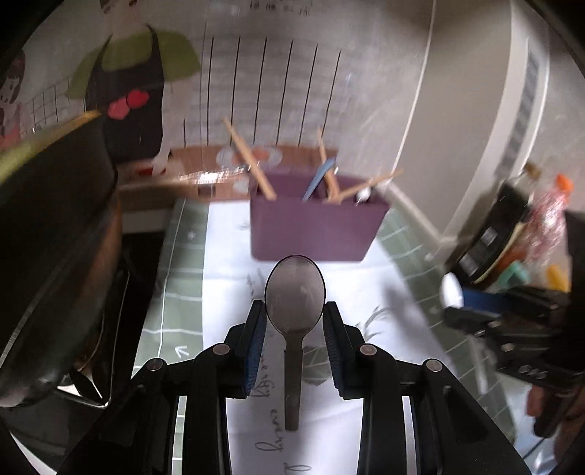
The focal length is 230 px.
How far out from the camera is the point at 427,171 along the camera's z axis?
35.9 cm

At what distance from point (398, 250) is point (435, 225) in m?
0.087

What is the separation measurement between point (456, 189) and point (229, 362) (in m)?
0.399

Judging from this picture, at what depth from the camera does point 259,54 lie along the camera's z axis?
250 mm

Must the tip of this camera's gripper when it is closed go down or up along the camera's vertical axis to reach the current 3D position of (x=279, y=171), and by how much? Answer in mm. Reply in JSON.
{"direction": "up", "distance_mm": 144}

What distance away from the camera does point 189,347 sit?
0.668 ft

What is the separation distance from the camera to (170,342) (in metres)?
0.197

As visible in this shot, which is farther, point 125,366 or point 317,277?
point 125,366

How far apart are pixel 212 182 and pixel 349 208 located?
25.2cm

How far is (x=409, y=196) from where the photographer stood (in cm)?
42.2

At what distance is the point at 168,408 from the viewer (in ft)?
0.166

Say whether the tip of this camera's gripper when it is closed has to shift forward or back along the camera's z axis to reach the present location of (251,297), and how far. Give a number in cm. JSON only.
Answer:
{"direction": "forward", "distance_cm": 14.5}

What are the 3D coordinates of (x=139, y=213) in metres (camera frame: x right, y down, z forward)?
(-0.302, -0.064, 0.362)

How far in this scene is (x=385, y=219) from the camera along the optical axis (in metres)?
0.425

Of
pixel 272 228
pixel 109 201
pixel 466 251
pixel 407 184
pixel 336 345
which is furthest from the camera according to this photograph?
pixel 407 184

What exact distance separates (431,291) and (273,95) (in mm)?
415

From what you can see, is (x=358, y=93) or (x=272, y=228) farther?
(x=358, y=93)

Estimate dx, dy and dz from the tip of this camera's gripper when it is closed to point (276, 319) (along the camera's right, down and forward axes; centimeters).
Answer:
(-1.0, 0.7, -0.6)

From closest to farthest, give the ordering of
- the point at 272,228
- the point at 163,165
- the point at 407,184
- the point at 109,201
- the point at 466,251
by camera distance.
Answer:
the point at 109,201 < the point at 272,228 < the point at 466,251 < the point at 163,165 < the point at 407,184

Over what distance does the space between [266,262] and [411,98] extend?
0.427m

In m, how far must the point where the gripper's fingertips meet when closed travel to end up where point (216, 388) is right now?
0.079

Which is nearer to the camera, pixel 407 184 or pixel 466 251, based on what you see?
pixel 466 251

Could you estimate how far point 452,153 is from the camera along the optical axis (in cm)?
29.3

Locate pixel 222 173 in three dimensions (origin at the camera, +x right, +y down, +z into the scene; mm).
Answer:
(-129, -134, 382)

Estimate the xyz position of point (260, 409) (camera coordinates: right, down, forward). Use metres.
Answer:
(-0.032, 0.160, 0.177)

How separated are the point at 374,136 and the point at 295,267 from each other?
1.260ft

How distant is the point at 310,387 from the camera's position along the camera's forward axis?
0.670 feet
